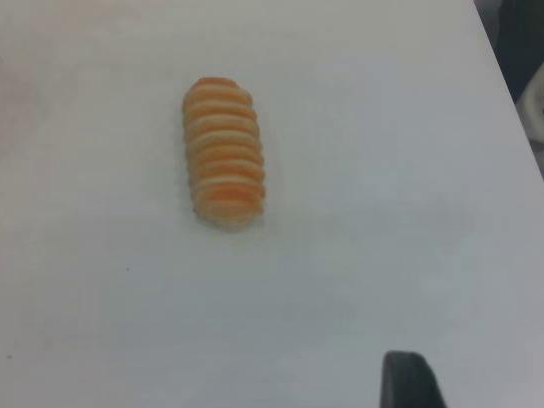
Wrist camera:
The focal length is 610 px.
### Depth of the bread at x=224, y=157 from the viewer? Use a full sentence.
Along the camera's viewing axis, the bread at x=224, y=157 is 49.1 centimetres out.

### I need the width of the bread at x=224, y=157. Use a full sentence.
In reality, the bread at x=224, y=157 is 6.3 centimetres wide.

